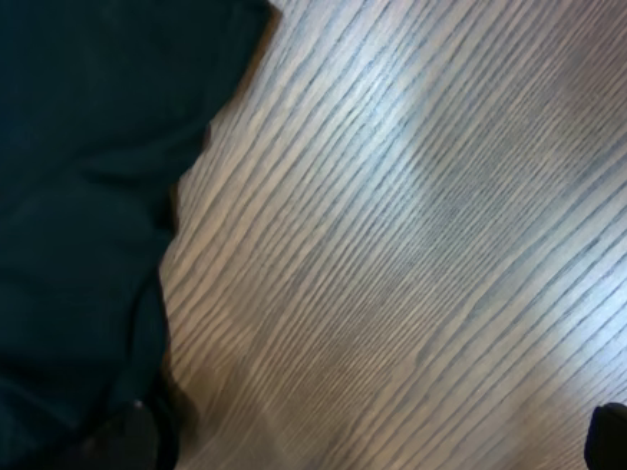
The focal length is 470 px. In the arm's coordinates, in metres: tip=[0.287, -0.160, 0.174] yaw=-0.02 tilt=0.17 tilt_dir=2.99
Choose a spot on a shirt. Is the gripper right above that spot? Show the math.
Shirt: pixel (45, 186)
Going straight down, the gripper lands at: (428, 191)
Error right in the picture ≈ -0.249 m
Error up in the picture ≈ -0.010 m
Picture right, in the arm's axes = (cos(yaw), sin(yaw)) = (cos(-0.02), sin(-0.02)) = (1.000, -0.020)
Picture up, in the arm's axes = (-sin(yaw), cos(yaw)) = (0.020, 1.000)
Move = error right · picture right + error up · picture up = -0.249 · (1.000, -0.020) + (-0.010) · (0.020, 1.000) = (-0.249, -0.005) m
Goal = tip + move = (0.287, -0.160) + (-0.249, -0.005) = (0.038, -0.165) m
Distance to move = √((-0.249)² + (-0.005)²) = 0.249 m
Lined up (within 0.02 m)? 0.249 ≥ 0.02, so no
